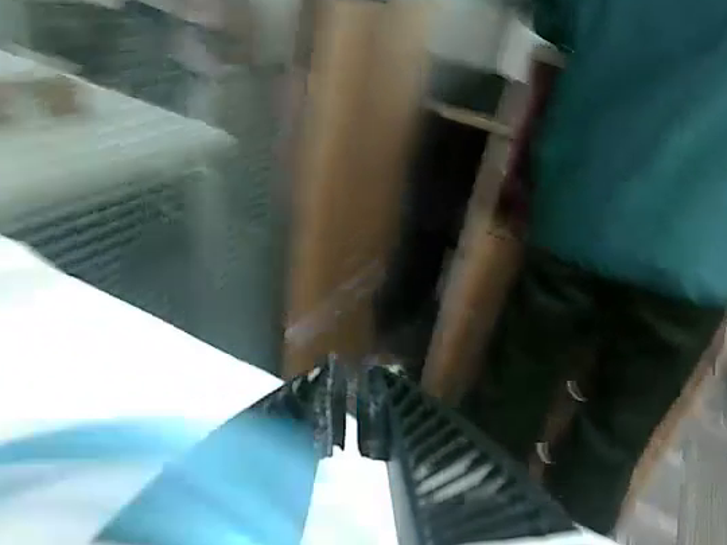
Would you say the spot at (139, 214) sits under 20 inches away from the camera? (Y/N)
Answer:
N
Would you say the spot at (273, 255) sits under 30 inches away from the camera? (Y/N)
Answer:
N
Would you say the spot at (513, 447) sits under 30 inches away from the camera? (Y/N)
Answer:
N
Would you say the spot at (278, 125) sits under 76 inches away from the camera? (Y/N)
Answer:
Y
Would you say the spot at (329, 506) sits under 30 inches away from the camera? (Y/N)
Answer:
Y
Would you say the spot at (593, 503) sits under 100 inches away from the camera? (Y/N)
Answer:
Y
